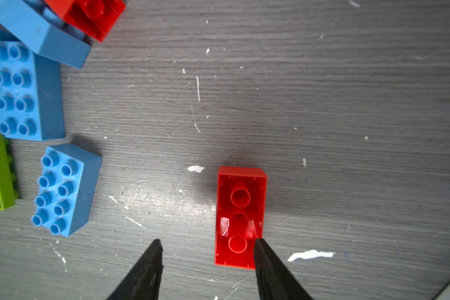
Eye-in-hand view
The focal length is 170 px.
To swap the places of the red studded plastic brick @ (242, 182) and the light blue brick @ (20, 78), which way in the image must the red studded plastic brick @ (242, 182) move, right or left?
Answer: left
Would a rightward swipe starting at the light blue brick @ (20, 78), as seen by the camera, head toward the red studded plastic brick @ (242, 182)?
Answer: yes
